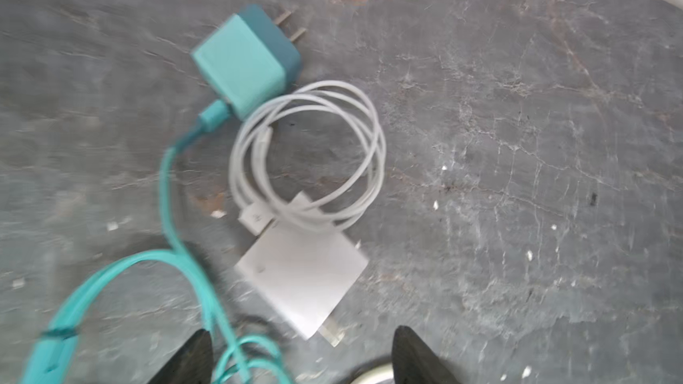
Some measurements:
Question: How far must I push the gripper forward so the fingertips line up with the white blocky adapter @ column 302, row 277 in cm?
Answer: roughly 4 centimetres

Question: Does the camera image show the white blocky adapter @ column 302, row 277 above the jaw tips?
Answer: yes

